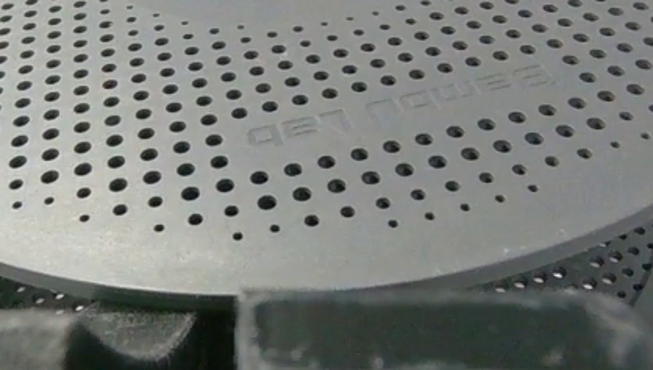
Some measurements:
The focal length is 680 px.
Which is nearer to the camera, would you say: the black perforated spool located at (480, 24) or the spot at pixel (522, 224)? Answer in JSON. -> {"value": "spot at pixel (522, 224)"}
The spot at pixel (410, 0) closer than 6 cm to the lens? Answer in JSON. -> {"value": false}
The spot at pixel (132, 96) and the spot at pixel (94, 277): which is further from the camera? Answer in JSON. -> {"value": "spot at pixel (132, 96)"}
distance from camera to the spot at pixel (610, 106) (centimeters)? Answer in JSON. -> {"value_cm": 9.5}
